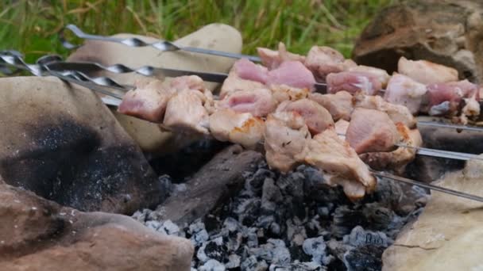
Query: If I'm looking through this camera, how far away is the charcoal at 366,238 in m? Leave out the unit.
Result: 1.023
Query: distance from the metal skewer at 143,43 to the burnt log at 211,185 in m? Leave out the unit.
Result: 0.214
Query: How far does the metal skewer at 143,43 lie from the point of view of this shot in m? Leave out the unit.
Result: 1.210
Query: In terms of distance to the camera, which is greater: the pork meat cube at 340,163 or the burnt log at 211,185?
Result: burnt log
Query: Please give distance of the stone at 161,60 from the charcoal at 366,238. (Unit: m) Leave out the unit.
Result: 0.375
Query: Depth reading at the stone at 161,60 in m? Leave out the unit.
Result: 1.260
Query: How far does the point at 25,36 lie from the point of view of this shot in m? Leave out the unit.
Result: 1.502
